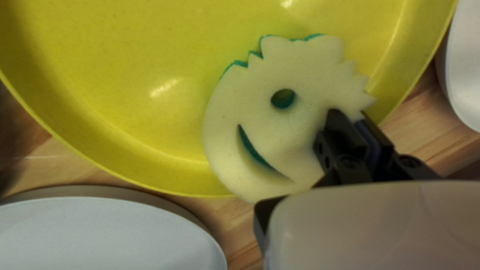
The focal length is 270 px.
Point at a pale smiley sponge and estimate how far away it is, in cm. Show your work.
Location: (304, 76)
Endpoints: (228, 188), (334, 36)
Span in the image = sqrt((334 - 228)^2 + (188 - 36)^2) = 185 px
Real span ≈ 10.4 cm
Depth = focal length * real span / span in the image = 270 * 10.4 / 185 = 15.2 cm
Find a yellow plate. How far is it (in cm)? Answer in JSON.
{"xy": [114, 64], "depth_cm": 15.7}
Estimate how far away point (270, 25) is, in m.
0.162
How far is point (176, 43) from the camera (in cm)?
15.7
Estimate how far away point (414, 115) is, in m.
0.234
